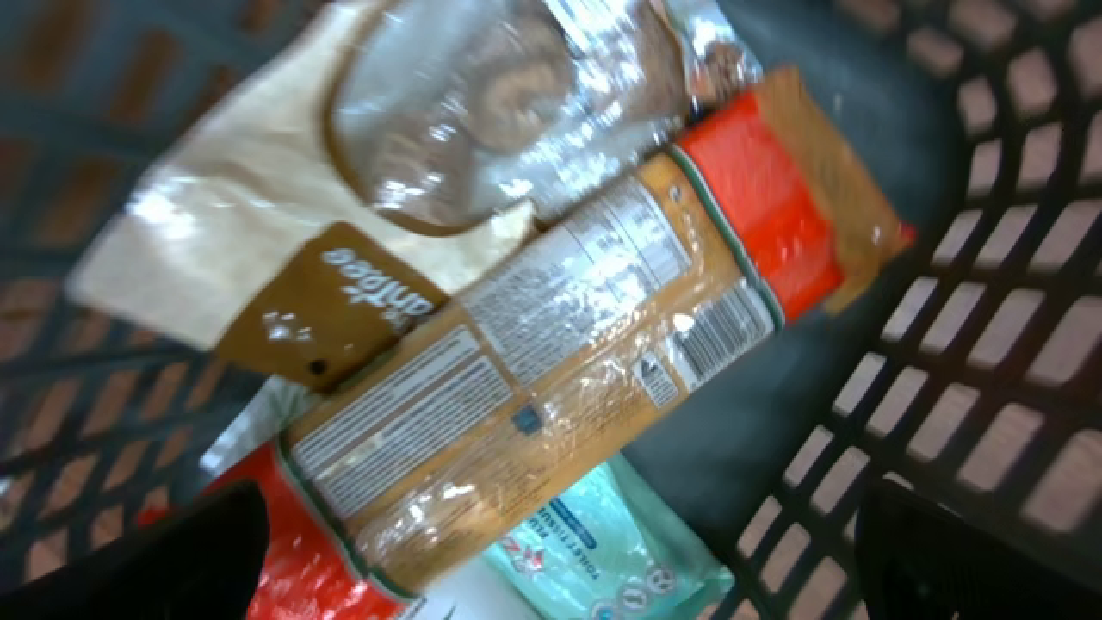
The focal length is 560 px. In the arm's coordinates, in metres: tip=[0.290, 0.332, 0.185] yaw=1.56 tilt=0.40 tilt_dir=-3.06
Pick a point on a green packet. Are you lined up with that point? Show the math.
Green packet: at (606, 560)
Spot straight below the gripper: (563, 382)
Gap right in the picture: about 0.019 m
Gap up in the picture: about -0.085 m
Picture right, in the arm's axes = (cos(yaw), sin(yaw)) = (cos(1.56), sin(1.56)) = (0.011, 1.000)
Picture up, in the arm's axes = (-sin(yaw), cos(yaw)) = (-1.000, 0.011)
Move = gap right * picture right + gap up * picture up = 0.019 * (0.011, 1.000) + (-0.085) * (-1.000, 0.011) = (0.085, 0.018) m
Target = tip + move = (0.290, 0.332) + (0.085, 0.018) = (0.375, 0.350) m
Length of the move = sqrt(0.085^2 + 0.018^2) = 0.087 m
Lined up (within 0.02 m)? 0.087 >= 0.02, so no
